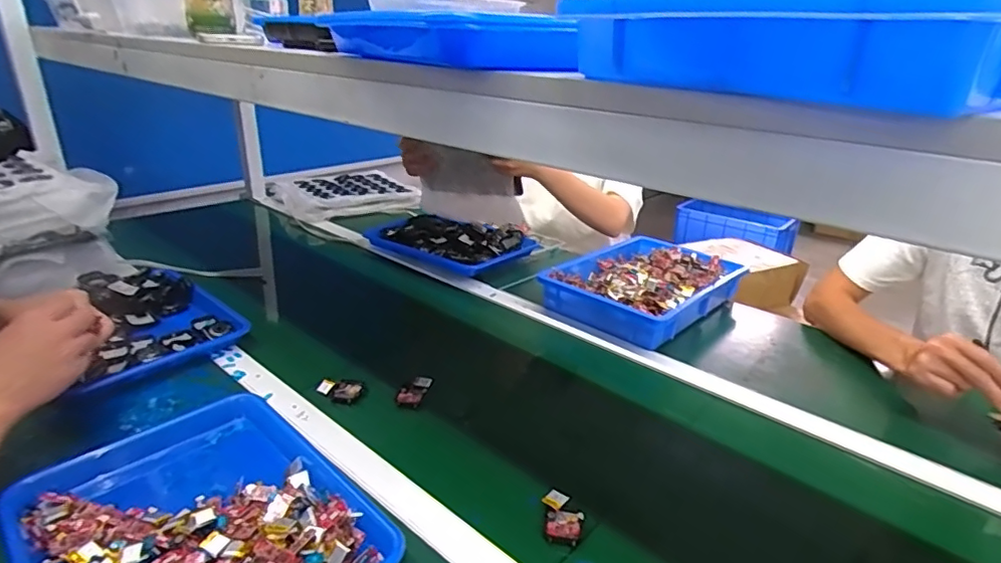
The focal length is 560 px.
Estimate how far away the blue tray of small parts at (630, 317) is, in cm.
104.6
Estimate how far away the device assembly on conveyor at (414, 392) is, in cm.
74.8
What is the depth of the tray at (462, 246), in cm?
124.3
